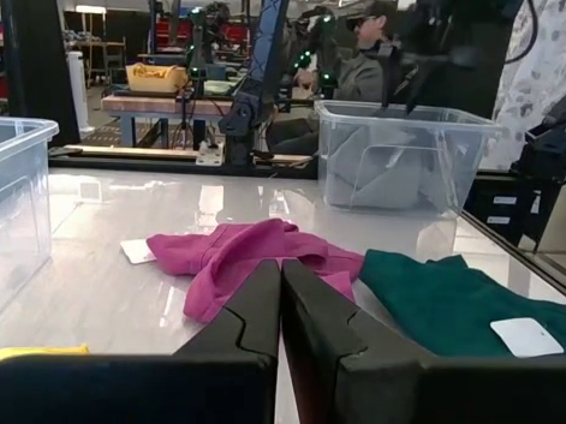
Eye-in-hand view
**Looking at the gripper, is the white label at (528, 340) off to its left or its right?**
The white label at (528, 340) lies to the gripper's right.

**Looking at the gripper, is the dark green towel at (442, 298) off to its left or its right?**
The dark green towel at (442, 298) lies to the gripper's right.

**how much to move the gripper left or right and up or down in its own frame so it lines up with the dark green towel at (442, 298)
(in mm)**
The in-plane displacement from the gripper axis to the dark green towel at (442, 298) amounts to 176 millimeters to the right and 148 millimeters down.

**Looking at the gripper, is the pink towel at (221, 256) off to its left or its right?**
The pink towel at (221, 256) lies to the gripper's left.

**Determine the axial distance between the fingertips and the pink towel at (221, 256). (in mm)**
Projected onto the approach axis, the distance from the fingertips to the pink towel at (221, 256) comes to 228 millimeters.

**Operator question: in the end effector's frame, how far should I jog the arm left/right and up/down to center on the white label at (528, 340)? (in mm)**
The sideways and vertical offset from the gripper's axis to the white label at (528, 340) is 232 millimeters to the right and 162 millimeters down.

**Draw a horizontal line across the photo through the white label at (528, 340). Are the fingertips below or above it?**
In the photo, the fingertips are above the white label at (528, 340).

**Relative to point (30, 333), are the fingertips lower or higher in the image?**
The fingertips are higher in the image.

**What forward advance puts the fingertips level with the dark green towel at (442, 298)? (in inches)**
In the gripper's forward direction, the gap from the tips to the dark green towel at (442, 298) measures 8.8 inches.

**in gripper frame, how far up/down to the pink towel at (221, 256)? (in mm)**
The gripper's vertical error to the pink towel at (221, 256), expressed in its own frame, is 106 millimeters down.

